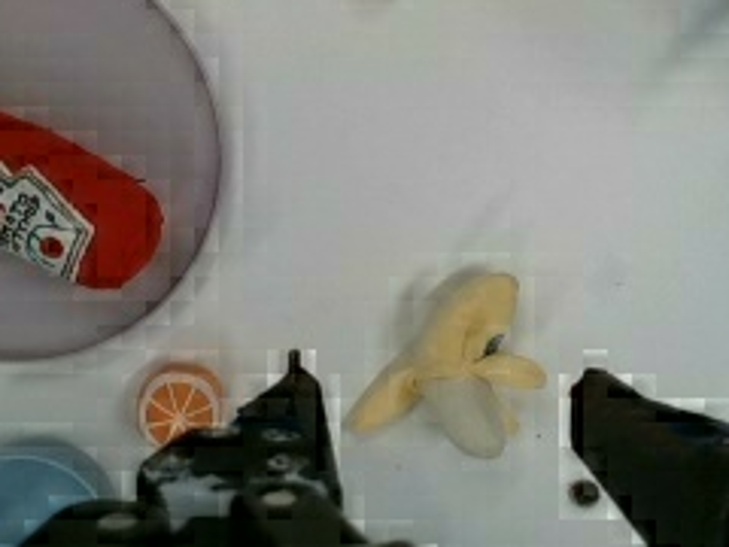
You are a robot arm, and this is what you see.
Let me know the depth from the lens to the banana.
0.560m
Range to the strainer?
not in this picture
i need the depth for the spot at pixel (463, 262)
0.576m
